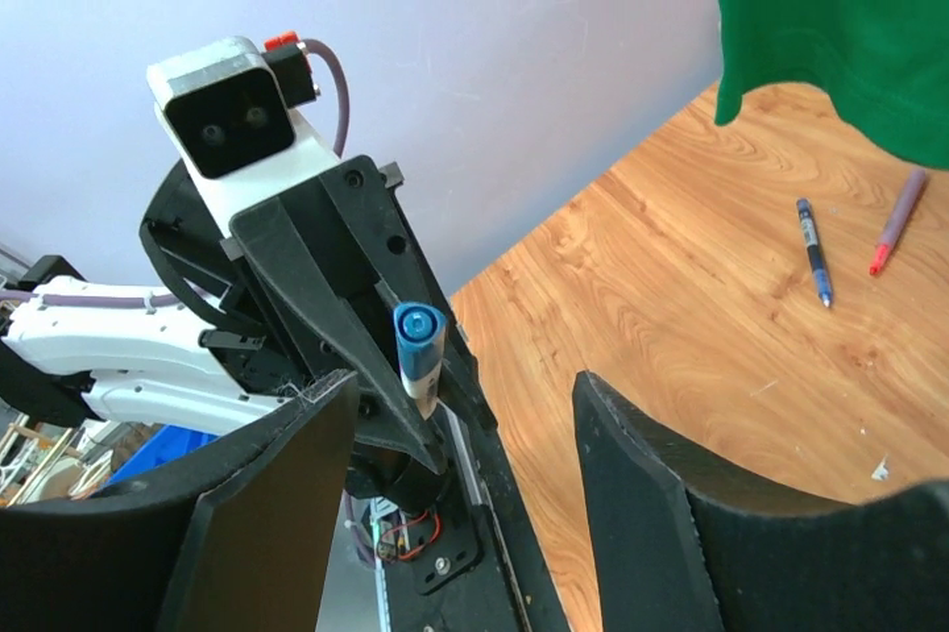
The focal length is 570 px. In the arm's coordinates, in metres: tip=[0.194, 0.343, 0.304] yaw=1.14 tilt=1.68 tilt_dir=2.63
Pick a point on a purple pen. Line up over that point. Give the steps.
Purple pen: at (906, 203)
Going straight down, the gripper lands at: (465, 387)
Error right in the image ≈ 0.201 m
Error up in the image ≈ 0.276 m
Image right, in the arm's axes = (cos(yaw), sin(yaw)) = (cos(1.14), sin(1.14)) = (0.418, 0.909)
Image up, in the arm's axes = (-sin(yaw), cos(yaw)) = (-0.909, 0.418)
Move = error right × image right + error up × image up = 0.201 × (0.418, 0.909) + 0.276 × (-0.909, 0.418) = (-0.167, 0.298) m
New position = tip + move = (0.194, 0.343) + (-0.167, 0.298) = (0.027, 0.641) m
Length of the move = √((-0.167)² + 0.298²) = 0.342 m
Already lined up (within 0.02 m)? 0.342 ≥ 0.02, so no
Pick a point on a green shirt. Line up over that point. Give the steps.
Green shirt: at (929, 69)
Going straight down, the gripper lands at: (465, 387)
Error right in the image ≈ 0.164 m
Error up in the image ≈ 0.118 m
Image right, in the arm's axes = (cos(yaw), sin(yaw)) = (cos(1.14), sin(1.14)) = (0.418, 0.909)
Image up, in the arm's axes = (-sin(yaw), cos(yaw)) = (-0.909, 0.418)
Move = error right × image right + error up × image up = 0.164 × (0.418, 0.909) + 0.118 × (-0.909, 0.418) = (-0.039, 0.198) m
New position = tip + move = (0.194, 0.343) + (-0.039, 0.198) = (0.155, 0.541) m
Length of the move = √((-0.039)² + 0.198²) = 0.202 m
Already lined up (within 0.02 m)? 0.202 ≥ 0.02, so no
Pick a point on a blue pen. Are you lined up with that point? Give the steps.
Blue pen: at (816, 262)
Going straight down, the gripper lands at: (465, 387)
Error right in the image ≈ 0.128 m
Error up in the image ≈ 0.261 m
Image right, in the arm's axes = (cos(yaw), sin(yaw)) = (cos(1.14), sin(1.14)) = (0.418, 0.909)
Image up, in the arm's axes = (-sin(yaw), cos(yaw)) = (-0.909, 0.418)
Move = error right × image right + error up × image up = 0.128 × (0.418, 0.909) + 0.261 × (-0.909, 0.418) = (-0.184, 0.225) m
New position = tip + move = (0.194, 0.343) + (-0.184, 0.225) = (0.010, 0.568) m
Length of the move = √((-0.184)² + 0.225²) = 0.291 m
Lined up (within 0.02 m)? 0.291 ≥ 0.02, so no
